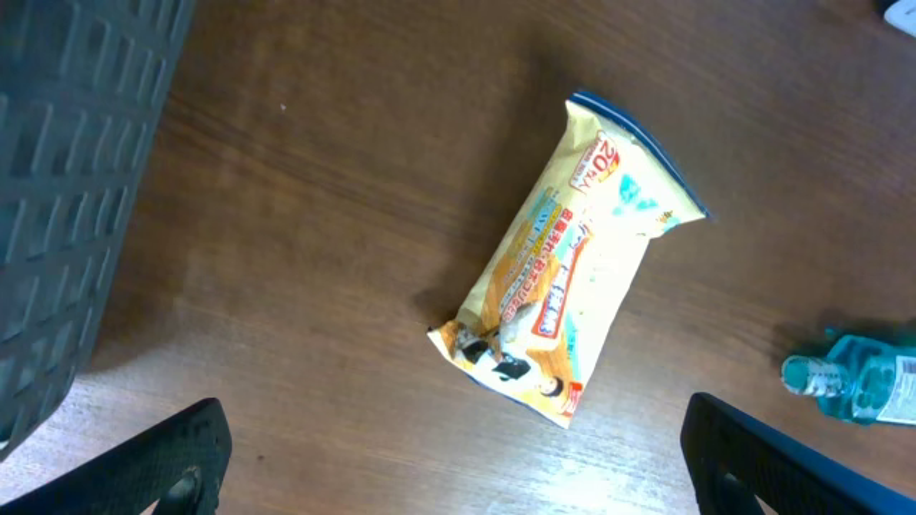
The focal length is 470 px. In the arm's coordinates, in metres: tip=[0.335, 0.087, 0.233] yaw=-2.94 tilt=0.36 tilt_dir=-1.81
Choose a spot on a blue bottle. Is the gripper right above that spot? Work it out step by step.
Blue bottle: at (860, 381)
Going straight down, the gripper lands at: (405, 260)
Offset right in the picture ≈ 0.359 m
Offset up in the picture ≈ -0.098 m
Picture right, in the arm's axes = (cos(yaw), sin(yaw)) = (cos(-2.94), sin(-2.94)) = (-0.980, -0.200)
Picture up, in the arm's axes = (-sin(yaw), cos(yaw)) = (0.200, -0.980)
Move = offset right × picture right + offset up × picture up = 0.359 × (-0.980, -0.200) + (-0.098) × (0.200, -0.980) = (-0.371, 0.024) m
Goal = tip + move = (0.335, 0.087) + (-0.371, 0.024) = (-0.036, 0.111) m
Length of the move = √((-0.371)² + 0.024²) = 0.372 m
Lined up (within 0.02 m)? 0.372 ≥ 0.02, so no
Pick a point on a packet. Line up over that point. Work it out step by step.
Packet: at (523, 336)
Going straight down, the gripper lands at: (405, 260)
Offset right in the picture ≈ 0.071 m
Offset up in the picture ≈ -0.042 m
Picture right, in the arm's axes = (cos(yaw), sin(yaw)) = (cos(-2.94), sin(-2.94)) = (-0.980, -0.200)
Picture up, in the arm's axes = (-sin(yaw), cos(yaw)) = (0.200, -0.980)
Move = offset right × picture right + offset up × picture up = 0.071 × (-0.980, -0.200) + (-0.042) × (0.200, -0.980) = (-0.078, 0.027) m
Goal = tip + move = (0.335, 0.087) + (-0.078, 0.027) = (0.257, 0.114) m
Length of the move = √((-0.078)² + 0.027²) = 0.083 m
Lined up to begin with (within 0.02 m)? 0.083 ≥ 0.02, so no
